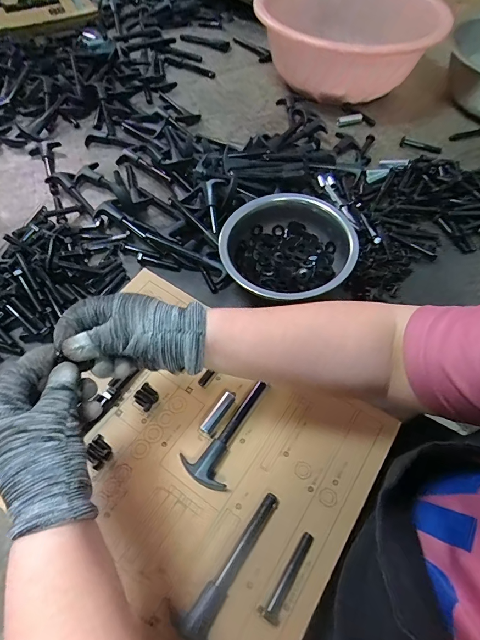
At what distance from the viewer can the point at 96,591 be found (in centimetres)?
20.8

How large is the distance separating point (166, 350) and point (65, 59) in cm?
87.7

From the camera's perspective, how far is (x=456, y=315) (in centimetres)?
27.8

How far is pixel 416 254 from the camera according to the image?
548 millimetres

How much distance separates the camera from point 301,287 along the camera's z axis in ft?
1.65

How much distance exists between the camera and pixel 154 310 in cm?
30.2

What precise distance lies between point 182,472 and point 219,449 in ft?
0.15

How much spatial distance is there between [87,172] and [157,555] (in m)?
0.59

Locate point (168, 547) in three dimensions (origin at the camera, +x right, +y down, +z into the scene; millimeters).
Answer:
(-66, 212, 336)

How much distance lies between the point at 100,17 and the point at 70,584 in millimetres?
1281

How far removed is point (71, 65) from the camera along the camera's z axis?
2.659ft

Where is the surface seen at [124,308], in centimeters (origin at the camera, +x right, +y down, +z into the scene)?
(-9.6, -1.0, 30.1)

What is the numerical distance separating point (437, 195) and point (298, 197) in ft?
0.82

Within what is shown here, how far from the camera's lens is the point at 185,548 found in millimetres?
335

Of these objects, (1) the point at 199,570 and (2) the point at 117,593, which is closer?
(2) the point at 117,593

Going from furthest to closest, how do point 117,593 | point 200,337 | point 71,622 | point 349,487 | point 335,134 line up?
1. point 335,134
2. point 349,487
3. point 200,337
4. point 117,593
5. point 71,622

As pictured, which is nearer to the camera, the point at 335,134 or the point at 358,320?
the point at 358,320

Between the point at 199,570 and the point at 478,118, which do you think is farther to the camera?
the point at 478,118

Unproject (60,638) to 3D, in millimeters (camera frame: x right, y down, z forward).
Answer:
(-92, 163, 185)

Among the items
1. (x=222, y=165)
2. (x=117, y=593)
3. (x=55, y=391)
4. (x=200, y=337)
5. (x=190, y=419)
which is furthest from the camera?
(x=222, y=165)

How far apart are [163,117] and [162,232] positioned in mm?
347

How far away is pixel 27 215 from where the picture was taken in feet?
1.94

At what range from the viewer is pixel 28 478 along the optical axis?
0.22 m
